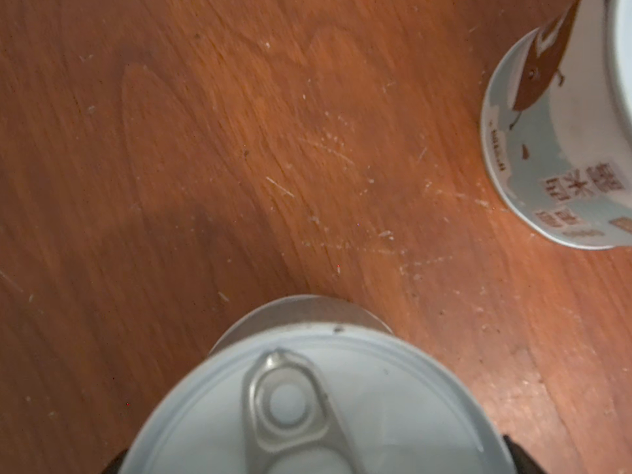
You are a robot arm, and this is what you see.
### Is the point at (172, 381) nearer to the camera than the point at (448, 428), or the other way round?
point at (448, 428)

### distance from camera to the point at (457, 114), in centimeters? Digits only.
14.8

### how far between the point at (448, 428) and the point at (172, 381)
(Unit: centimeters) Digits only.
9.0

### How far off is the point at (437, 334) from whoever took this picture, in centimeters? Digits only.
14.5

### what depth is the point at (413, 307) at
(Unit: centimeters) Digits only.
14.5

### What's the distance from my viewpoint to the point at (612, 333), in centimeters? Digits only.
14.9

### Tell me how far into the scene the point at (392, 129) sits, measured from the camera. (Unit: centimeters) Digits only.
14.7

